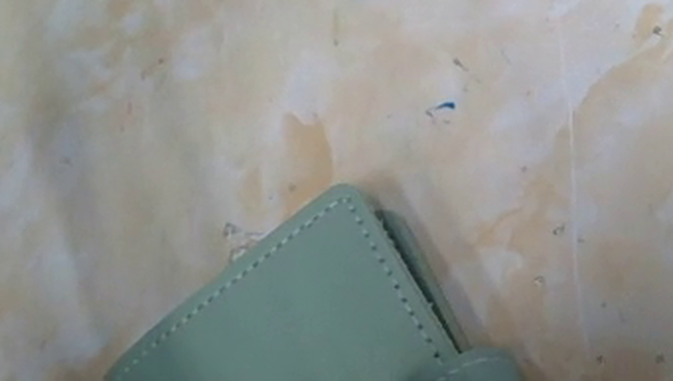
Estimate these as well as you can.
Q: What's the camera's distance to the point at (352, 154)?
A: approximately 18.3 cm
Q: Estimate how far the point at (70, 141) lies from the point at (456, 320) in the physical scene.
A: approximately 12.3 cm
Q: For this image, determine the depth of the point at (184, 304).
A: approximately 18.1 cm
Q: Could you work out the distance between the point at (535, 40) and the point at (366, 362)?
A: approximately 6.9 cm
Q: Farther one, the point at (535, 40) or the point at (70, 141)?
A: the point at (70, 141)
Q: dist the point at (184, 304) to the point at (352, 154)?
A: approximately 4.6 cm
Q: What's the distance from my viewpoint to the point at (598, 46)?
A: approximately 15.4 cm
Q: Please verify whether the lens is less than 7 cm from the point at (456, 320). True or false?
A: false
